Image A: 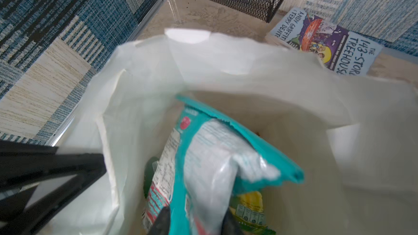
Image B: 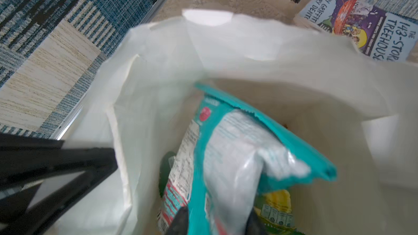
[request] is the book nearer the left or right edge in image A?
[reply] right
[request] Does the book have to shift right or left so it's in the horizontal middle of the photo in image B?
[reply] left
